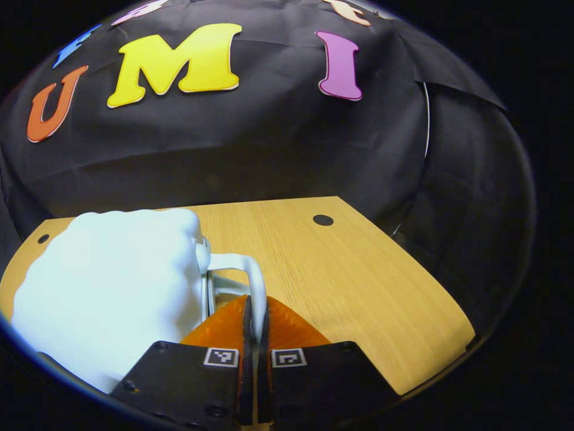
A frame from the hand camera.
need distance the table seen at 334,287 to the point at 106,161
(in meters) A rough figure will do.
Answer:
Approx. 0.60 m.
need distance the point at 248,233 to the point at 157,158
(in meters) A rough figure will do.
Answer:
Approx. 0.30 m.
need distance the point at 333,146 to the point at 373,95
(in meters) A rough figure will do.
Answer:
Approx. 0.26 m.
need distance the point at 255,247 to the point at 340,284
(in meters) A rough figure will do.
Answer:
Approx. 0.18 m.
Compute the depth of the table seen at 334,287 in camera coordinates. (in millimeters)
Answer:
Approx. 291 mm.
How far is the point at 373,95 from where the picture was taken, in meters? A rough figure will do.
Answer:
Approx. 0.43 m.
